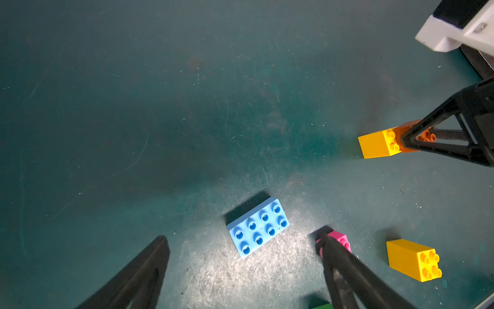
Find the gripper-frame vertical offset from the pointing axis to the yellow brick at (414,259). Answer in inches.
4.7in down
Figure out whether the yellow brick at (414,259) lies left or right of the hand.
right
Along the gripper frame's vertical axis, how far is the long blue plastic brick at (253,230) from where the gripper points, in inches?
2.4in down
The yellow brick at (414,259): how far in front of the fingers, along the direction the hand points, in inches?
approximately 2.8in
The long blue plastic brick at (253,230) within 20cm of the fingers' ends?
yes
